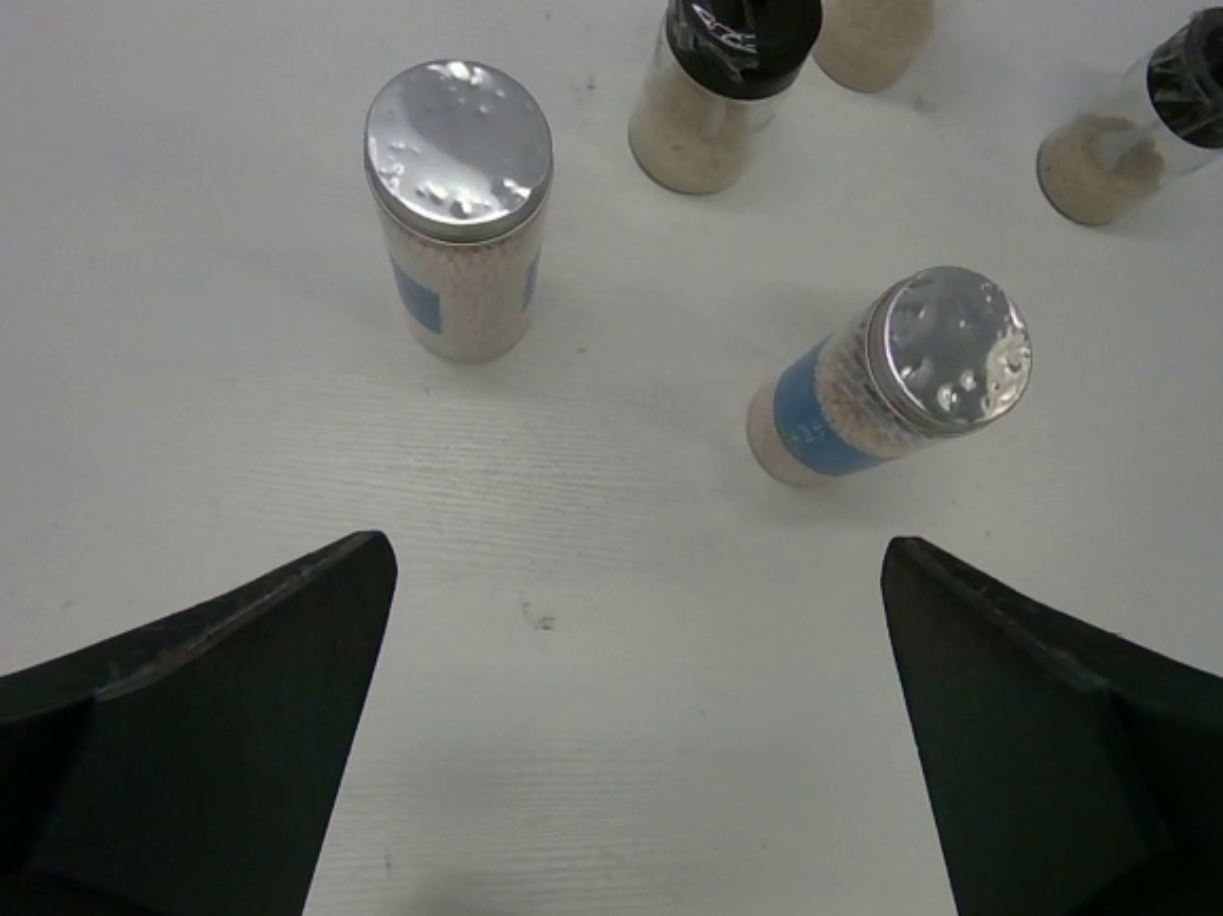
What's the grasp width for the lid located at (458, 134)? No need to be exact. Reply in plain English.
My estimate is 0.05 m.
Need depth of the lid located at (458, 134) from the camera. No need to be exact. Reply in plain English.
0.25 m, roughly.
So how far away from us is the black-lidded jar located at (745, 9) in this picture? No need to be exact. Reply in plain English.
Maybe 0.32 m.
